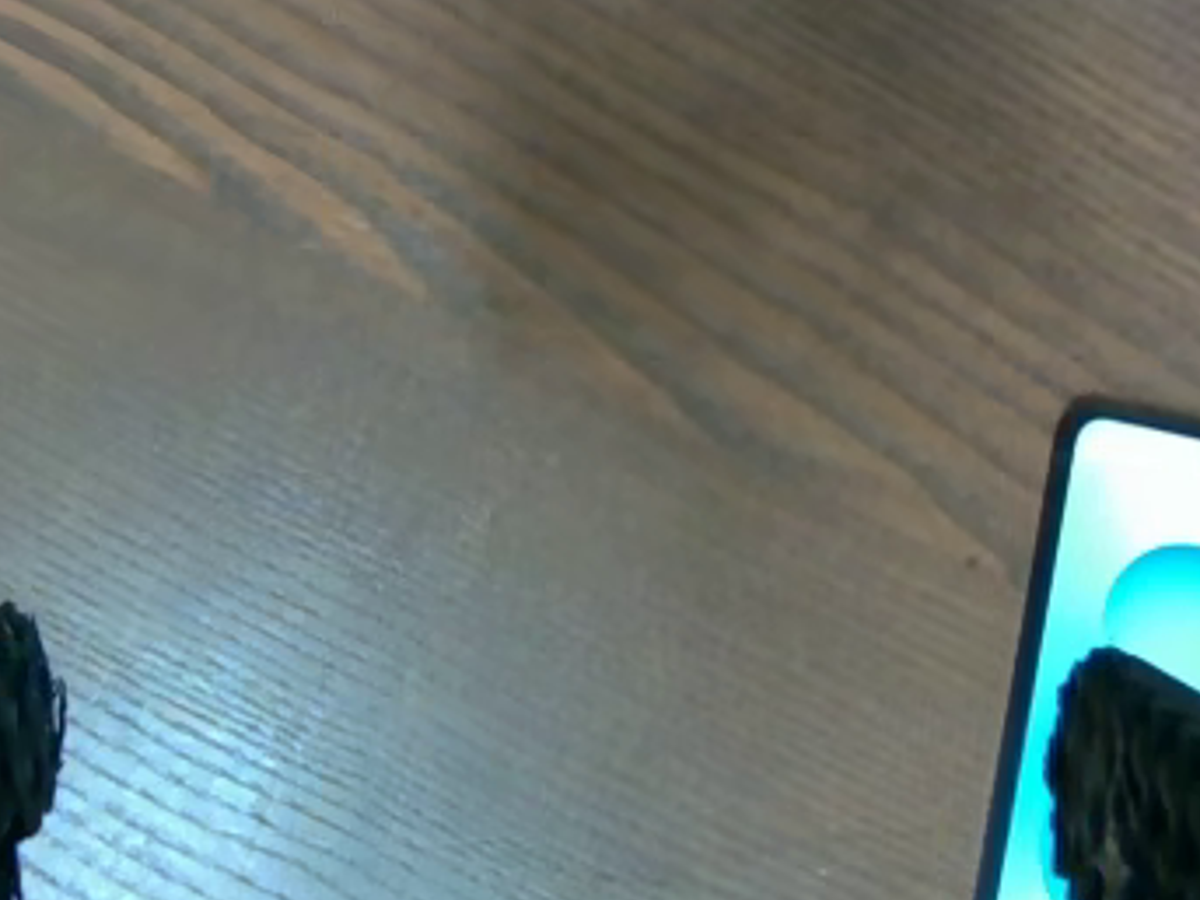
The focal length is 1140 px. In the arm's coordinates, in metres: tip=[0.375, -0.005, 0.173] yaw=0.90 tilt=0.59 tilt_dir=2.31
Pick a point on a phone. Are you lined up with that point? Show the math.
Phone: pixel (1194, 509)
Spot straight below the gripper: (466, 554)
Gap right in the image ≈ 0.182 m
Gap up in the image ≈ 0.012 m
Image right, in the arm's axes = (cos(yaw), sin(yaw)) = (cos(0.90), sin(0.90)) = (0.622, 0.783)
Image up, in the arm's axes = (-sin(yaw), cos(yaw)) = (-0.783, 0.622)
Move = gap right · image right + gap up · image up = 0.182 · (0.622, 0.783) + 0.012 · (-0.783, 0.622) = (0.104, 0.150) m
Goal = tip + move = (0.375, -0.005) + (0.104, 0.150) = (0.479, 0.145) m
Distance to move = √(0.104² + 0.150²) = 0.183 m
Lined up (within 0.02 m)? 0.183 ≥ 0.02, so no
